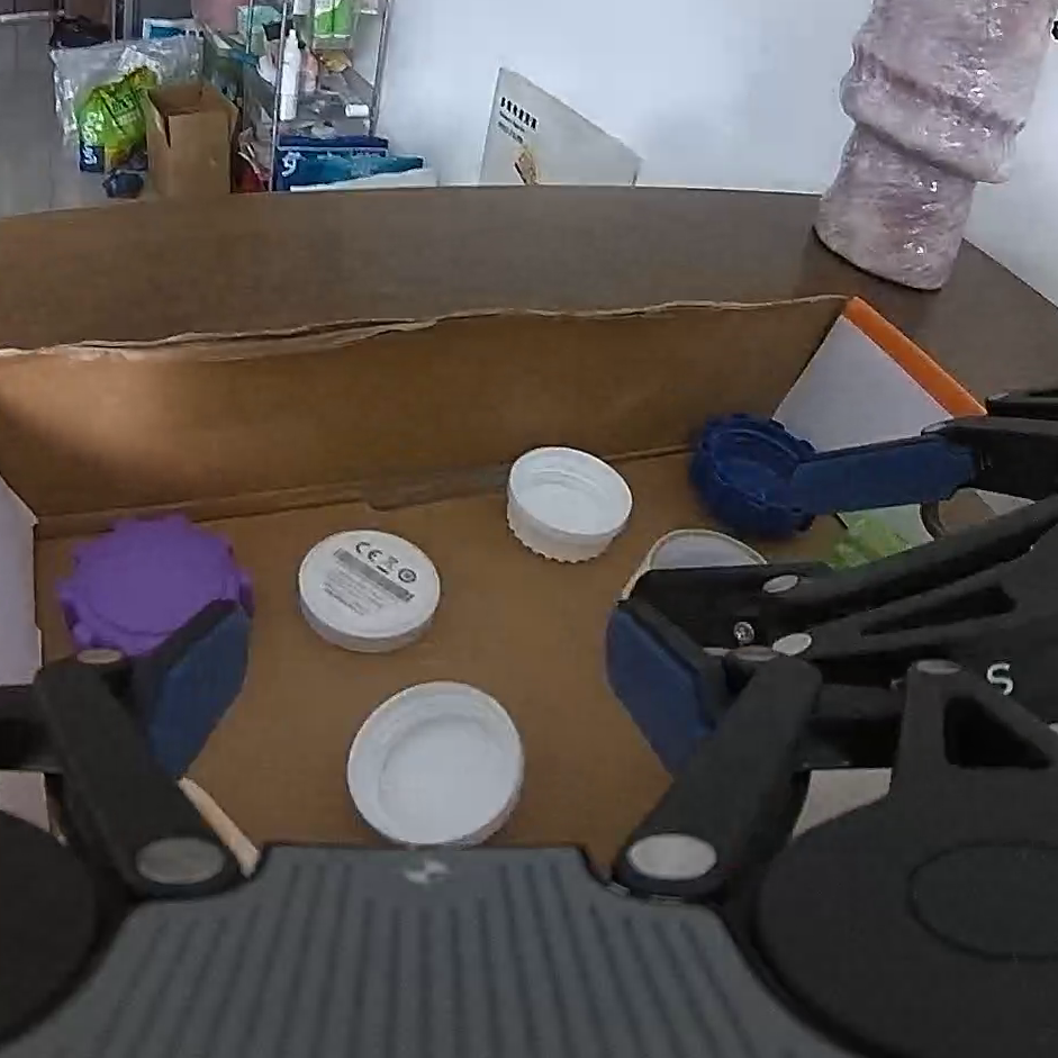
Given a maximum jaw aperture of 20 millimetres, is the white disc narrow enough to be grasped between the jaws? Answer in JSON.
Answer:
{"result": false}
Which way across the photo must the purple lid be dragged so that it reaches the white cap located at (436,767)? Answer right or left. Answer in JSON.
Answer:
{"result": "right"}
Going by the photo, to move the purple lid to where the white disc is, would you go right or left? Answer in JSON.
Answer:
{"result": "right"}
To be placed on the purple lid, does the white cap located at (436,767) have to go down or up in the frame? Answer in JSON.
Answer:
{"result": "up"}
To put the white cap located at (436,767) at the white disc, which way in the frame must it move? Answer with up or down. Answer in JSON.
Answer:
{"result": "up"}
